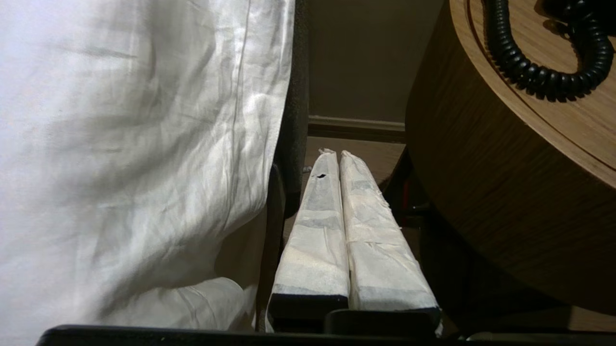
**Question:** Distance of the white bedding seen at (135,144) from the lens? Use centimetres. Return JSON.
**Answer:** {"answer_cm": 15.7}

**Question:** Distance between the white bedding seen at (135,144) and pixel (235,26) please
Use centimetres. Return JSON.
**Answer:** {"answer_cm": 11.9}

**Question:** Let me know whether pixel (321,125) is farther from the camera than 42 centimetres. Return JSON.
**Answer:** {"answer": true}

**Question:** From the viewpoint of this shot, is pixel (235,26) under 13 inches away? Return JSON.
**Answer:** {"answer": true}

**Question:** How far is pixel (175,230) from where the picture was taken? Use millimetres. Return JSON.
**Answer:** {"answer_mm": 165}

